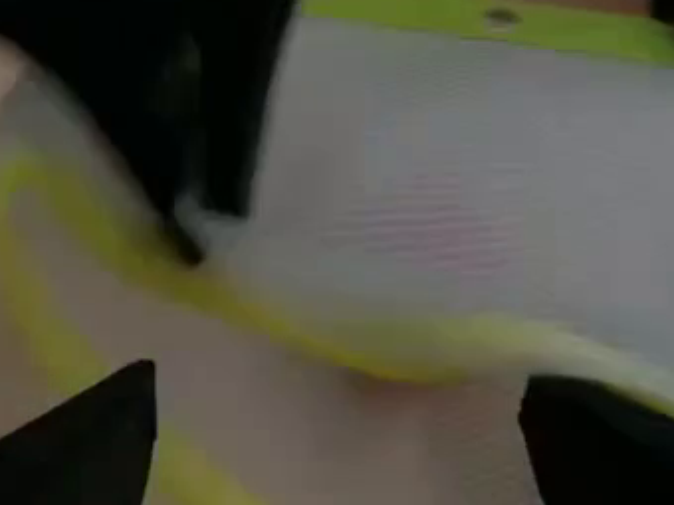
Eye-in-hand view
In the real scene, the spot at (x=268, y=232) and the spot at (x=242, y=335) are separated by 3.9 cm, point to point.
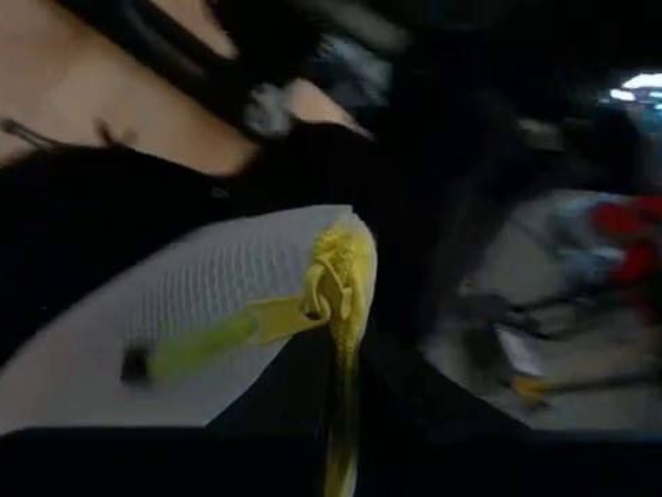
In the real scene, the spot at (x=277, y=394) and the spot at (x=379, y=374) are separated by 1.8 cm, point to point.
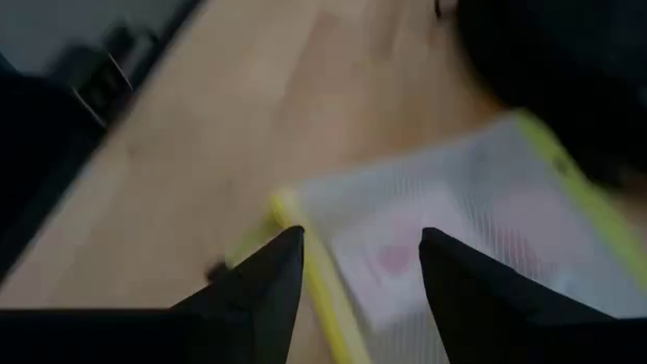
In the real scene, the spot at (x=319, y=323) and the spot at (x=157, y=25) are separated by 30.8 cm, point to point.
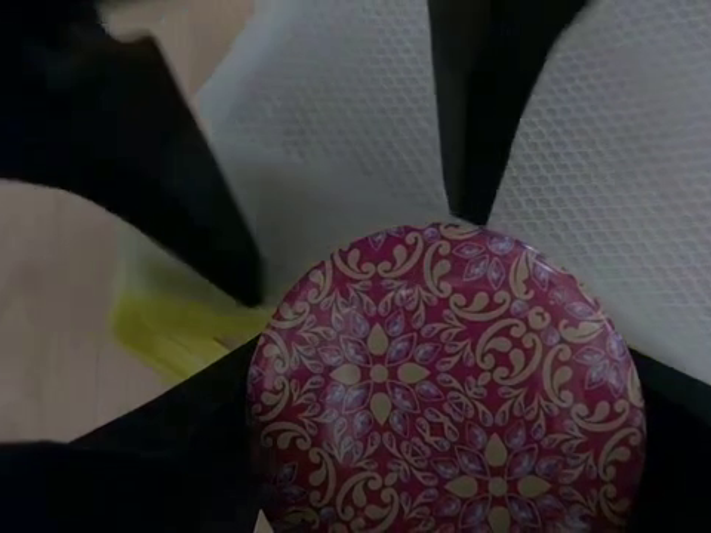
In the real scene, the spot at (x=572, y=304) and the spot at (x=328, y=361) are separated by 3.8 cm, point to point.
